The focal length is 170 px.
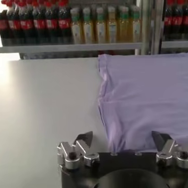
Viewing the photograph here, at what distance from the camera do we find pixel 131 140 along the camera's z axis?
0.221m

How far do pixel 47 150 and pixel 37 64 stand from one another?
0.346m

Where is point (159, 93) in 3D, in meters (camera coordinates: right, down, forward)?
(0.132, -0.002, 0.328)

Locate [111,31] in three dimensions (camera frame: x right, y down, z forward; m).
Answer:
(0.109, -0.374, 1.017)

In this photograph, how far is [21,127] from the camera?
26.7cm

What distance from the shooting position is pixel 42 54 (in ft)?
4.194

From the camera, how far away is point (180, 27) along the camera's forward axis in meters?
0.998

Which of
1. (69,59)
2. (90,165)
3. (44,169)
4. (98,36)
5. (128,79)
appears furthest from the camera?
(98,36)

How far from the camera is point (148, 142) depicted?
0.719ft

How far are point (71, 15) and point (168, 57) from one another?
69.8 cm

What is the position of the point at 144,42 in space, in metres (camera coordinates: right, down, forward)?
(0.311, -0.316, 1.003)

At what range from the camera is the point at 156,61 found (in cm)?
48.4

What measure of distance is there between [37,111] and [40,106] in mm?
16

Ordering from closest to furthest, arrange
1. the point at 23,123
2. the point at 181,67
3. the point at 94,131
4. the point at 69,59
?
the point at 94,131, the point at 23,123, the point at 181,67, the point at 69,59

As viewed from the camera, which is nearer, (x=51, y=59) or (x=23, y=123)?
(x=23, y=123)

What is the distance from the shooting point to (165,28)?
999mm

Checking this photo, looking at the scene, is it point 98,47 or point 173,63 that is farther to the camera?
point 98,47

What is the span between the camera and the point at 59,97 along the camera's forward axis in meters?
0.339

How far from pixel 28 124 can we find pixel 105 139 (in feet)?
0.408

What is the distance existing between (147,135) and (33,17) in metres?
1.006

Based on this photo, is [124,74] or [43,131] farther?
[124,74]

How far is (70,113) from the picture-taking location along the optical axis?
0.951ft

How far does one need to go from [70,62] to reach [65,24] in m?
0.596
